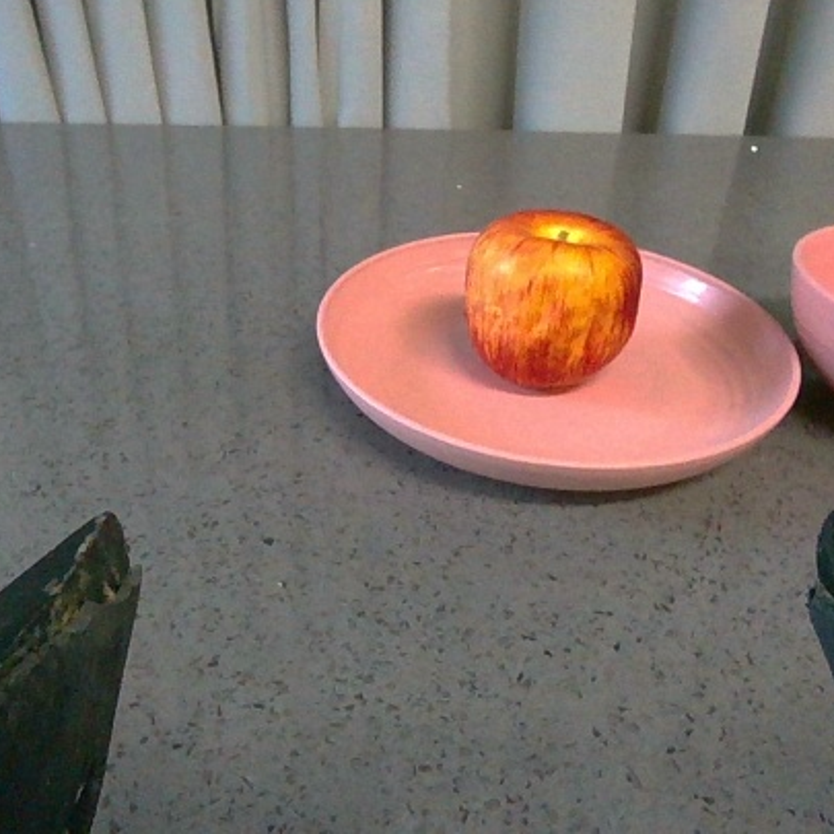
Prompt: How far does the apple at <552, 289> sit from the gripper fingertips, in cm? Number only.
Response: 21.0

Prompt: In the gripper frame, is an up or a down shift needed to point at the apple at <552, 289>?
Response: down

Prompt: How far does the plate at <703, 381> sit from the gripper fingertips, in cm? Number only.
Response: 27.2

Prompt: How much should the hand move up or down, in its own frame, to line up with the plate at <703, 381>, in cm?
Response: down 11.3

